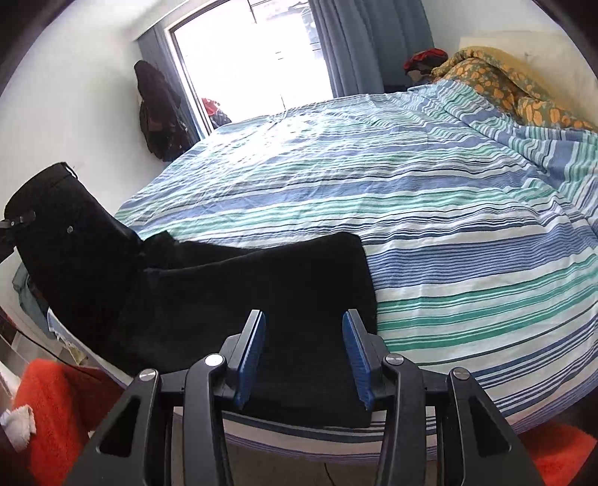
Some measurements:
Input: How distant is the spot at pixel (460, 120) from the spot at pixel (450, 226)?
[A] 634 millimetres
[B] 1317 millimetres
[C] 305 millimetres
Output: A
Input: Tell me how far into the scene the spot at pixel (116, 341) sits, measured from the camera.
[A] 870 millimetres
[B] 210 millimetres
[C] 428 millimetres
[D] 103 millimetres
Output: B
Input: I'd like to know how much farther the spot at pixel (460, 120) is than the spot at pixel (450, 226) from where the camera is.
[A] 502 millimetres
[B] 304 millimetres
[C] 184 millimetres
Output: B
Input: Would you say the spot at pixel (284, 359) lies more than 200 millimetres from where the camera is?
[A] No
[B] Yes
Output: A
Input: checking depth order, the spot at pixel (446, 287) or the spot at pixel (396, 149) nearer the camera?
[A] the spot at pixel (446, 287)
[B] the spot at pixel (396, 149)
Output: A
